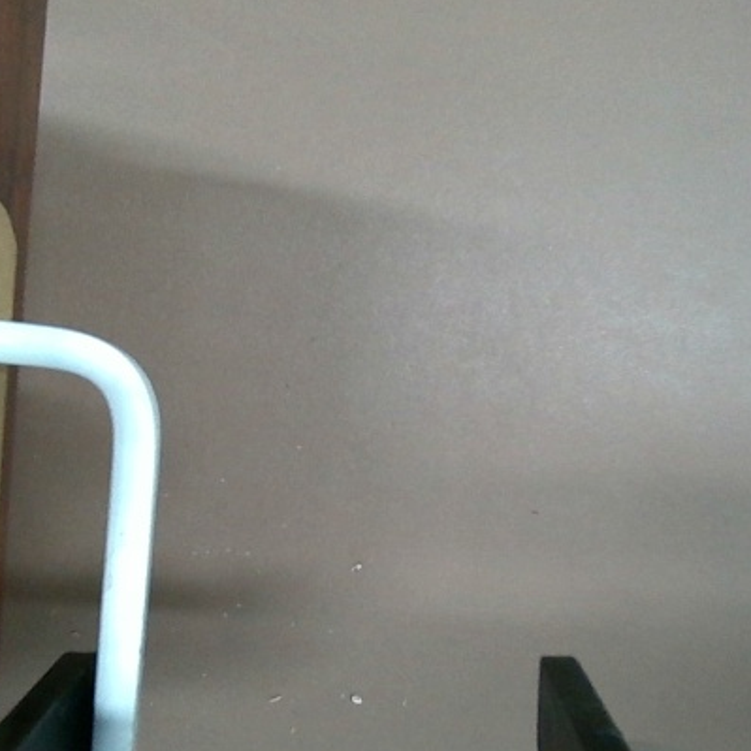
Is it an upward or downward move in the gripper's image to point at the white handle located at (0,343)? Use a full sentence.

Judging by the wrist camera, the tool tip reaches alignment with the white handle located at (0,343) by moving up.

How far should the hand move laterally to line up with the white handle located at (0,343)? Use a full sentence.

The TCP must translate sideways to align with the white handle located at (0,343), by 0.055 metres left.

